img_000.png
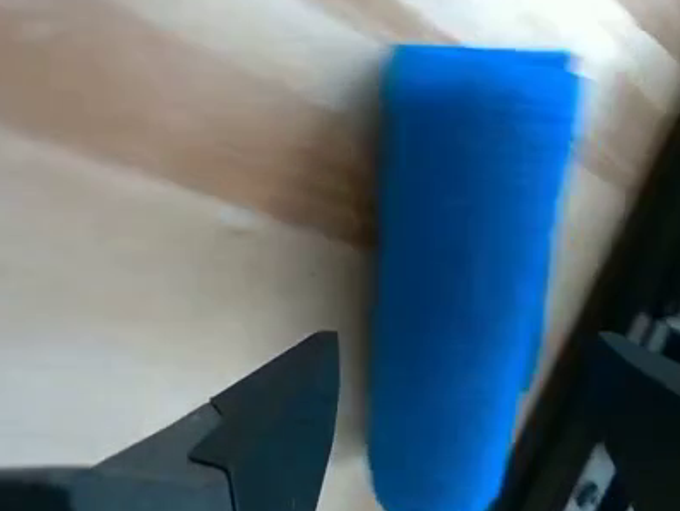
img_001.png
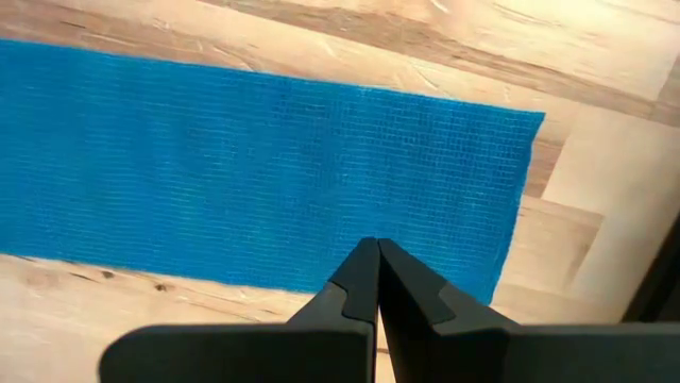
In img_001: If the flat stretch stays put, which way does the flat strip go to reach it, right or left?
Left
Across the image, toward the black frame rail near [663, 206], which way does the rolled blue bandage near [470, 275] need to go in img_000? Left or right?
Right
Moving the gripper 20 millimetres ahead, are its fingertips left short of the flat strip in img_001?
Yes
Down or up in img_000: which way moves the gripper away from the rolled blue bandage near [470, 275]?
Down
